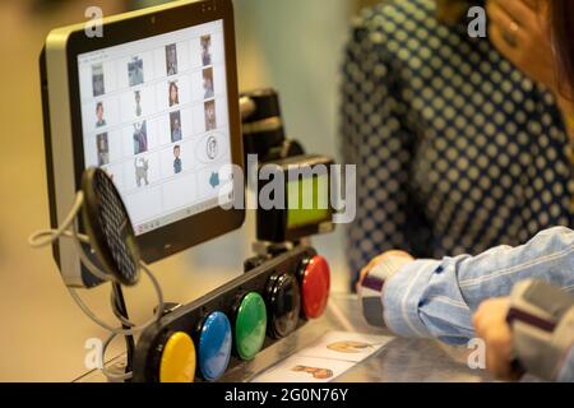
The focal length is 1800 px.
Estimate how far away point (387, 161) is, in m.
2.649
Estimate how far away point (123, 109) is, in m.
1.784
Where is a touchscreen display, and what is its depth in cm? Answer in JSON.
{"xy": [160, 123], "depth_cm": 184.0}
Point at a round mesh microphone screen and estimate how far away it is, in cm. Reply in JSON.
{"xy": [110, 227], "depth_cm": 167.6}
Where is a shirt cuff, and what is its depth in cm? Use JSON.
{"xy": [407, 298], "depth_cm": 195.1}
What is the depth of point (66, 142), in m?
1.715
